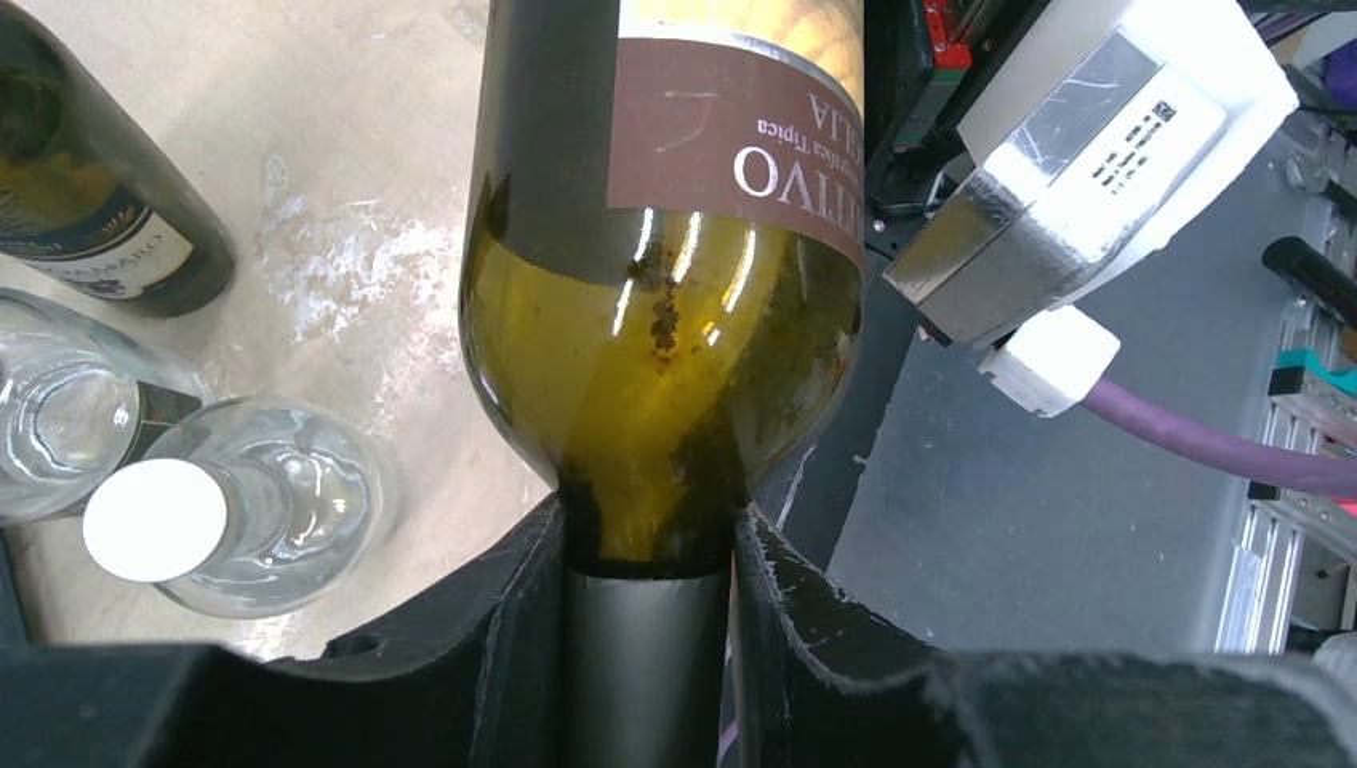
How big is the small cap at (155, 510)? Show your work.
True span ≈ 3.2 cm
Endpoints: (155, 460), (155, 581)
Span in the image = 581 - 460 = 121 px
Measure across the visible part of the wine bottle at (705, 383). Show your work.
True span ≈ 6.8 cm
Endpoints: (474, 383), (842, 383)
Span in the image = 842 - 474 = 368 px
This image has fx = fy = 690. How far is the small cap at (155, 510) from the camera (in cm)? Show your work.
Distance from the camera = focal length × true span / span in the image = 690 × 3.2 / 121 = 18.2 cm
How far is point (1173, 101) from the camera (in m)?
0.11
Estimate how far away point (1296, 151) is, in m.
0.74
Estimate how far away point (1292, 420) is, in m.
0.69
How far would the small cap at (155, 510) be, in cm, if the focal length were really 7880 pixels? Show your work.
Distance from the camera = focal length × true span / span in the image = 7880 × 3.2 / 121 = 208.4 cm
